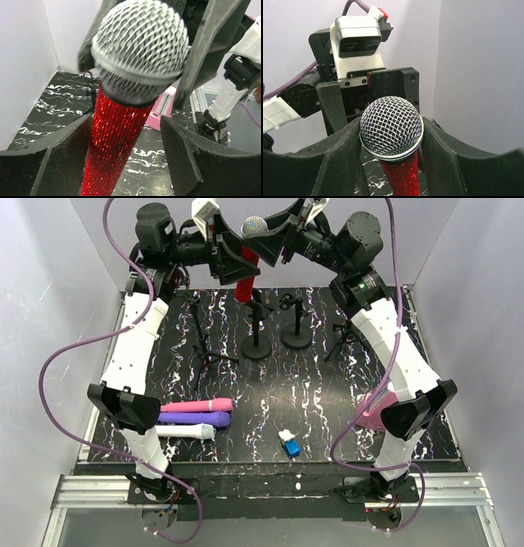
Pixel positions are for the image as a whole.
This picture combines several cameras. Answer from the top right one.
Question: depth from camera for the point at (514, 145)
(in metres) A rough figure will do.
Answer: Looks like 0.51 m.

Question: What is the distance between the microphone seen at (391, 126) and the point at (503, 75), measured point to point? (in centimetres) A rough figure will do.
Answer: Approximately 52 cm.

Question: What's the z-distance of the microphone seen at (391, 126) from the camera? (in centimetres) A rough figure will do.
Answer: 11 cm or so.

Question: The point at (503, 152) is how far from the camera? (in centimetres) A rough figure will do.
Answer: Roughly 55 cm from the viewpoint.

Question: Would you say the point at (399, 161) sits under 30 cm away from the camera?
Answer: yes

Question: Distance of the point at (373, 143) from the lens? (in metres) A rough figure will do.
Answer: 0.11 m.

